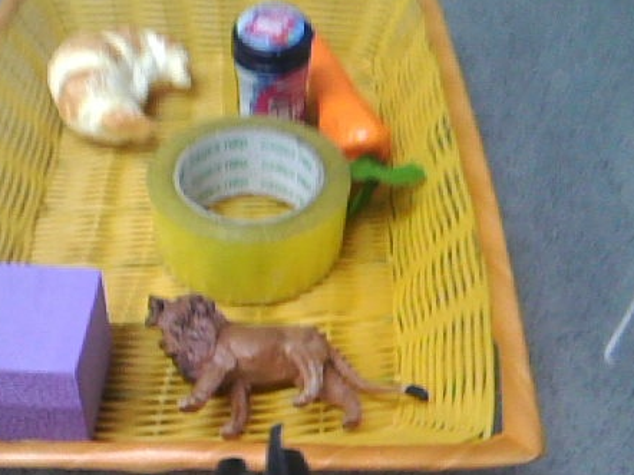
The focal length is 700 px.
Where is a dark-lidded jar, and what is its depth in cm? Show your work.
Pixel: (271, 35)
Edges: (234, 56), (307, 63)
Apparent size = sqrt((307 - 234)^2 + (63 - 56)^2) = 73 px
True size ≈ 4.4 cm
Distance = focal length * true size / apparent size = 700 * 4.4 / 73 = 42.2 cm
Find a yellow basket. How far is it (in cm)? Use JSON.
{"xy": [415, 303], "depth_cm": 36.5}
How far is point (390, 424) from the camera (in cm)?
33.1
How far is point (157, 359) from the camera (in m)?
0.359
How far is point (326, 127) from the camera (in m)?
0.445
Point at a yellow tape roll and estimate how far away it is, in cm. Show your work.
Pixel: (268, 260)
Edges: (154, 210), (344, 210)
Apparent size = 344 - 154 = 190 px
True size ≈ 9.8 cm
Distance = focal length * true size / apparent size = 700 * 9.8 / 190 = 36.1 cm
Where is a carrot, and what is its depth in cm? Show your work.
Pixel: (347, 118)
Edges: (317, 122), (359, 92)
Apparent size = sqrt((359 - 317)^2 + (122 - 92)^2) = 52 px
True size ≈ 3.2 cm
Distance = focal length * true size / apparent size = 700 * 3.2 / 52 = 43.1 cm
